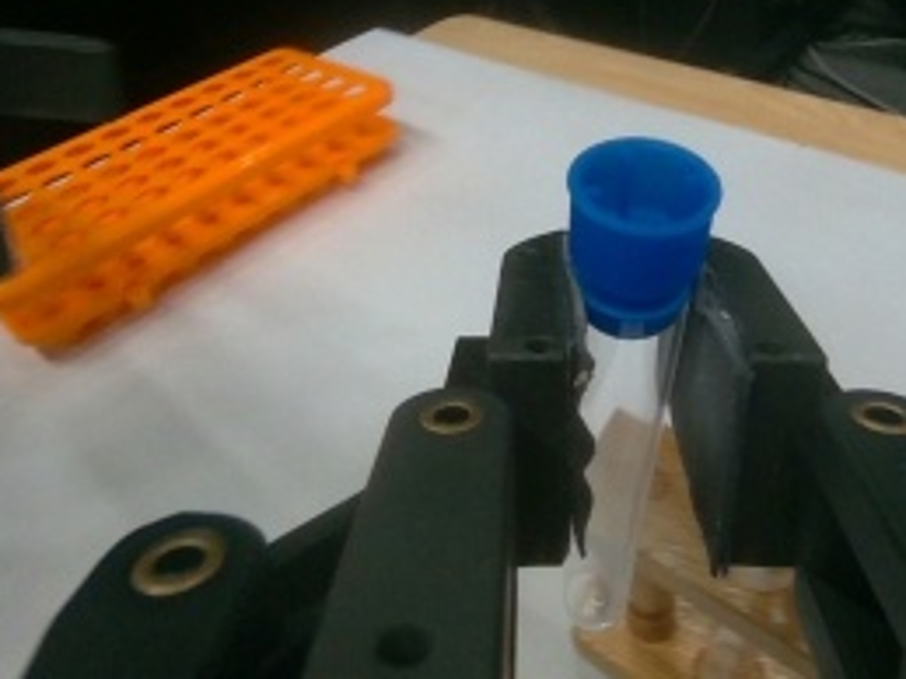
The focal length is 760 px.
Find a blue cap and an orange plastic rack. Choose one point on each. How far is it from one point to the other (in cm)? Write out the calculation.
Blue cap: pixel (645, 187), depth: about 7.2 cm
Orange plastic rack: pixel (131, 204), depth: about 38.5 cm
Gap in the image plane: about 22.2 cm
Depth gap = 38.5 - 7.2 = 31.3 cm
Distance = sqrt(gap in the image plane^2 + depth gap^2) = sqrt(22.2^2 + 31.3^2) = 38.4 cm
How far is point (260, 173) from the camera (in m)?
0.413
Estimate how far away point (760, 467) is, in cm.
7.6
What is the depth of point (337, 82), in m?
0.484
